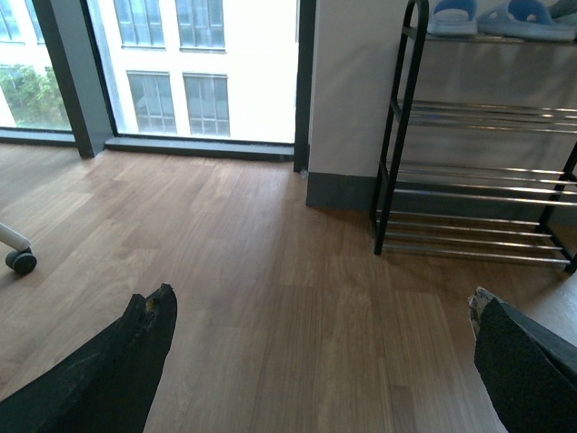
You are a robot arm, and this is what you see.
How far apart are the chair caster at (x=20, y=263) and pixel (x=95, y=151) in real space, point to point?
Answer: about 780 millimetres
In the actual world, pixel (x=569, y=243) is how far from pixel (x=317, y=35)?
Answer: about 858 millimetres
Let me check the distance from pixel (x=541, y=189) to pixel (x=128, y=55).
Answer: about 1562 millimetres
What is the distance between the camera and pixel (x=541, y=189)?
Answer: about 1008 millimetres
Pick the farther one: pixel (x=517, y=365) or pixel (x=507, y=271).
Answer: pixel (x=507, y=271)
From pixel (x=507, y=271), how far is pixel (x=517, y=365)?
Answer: about 916 millimetres
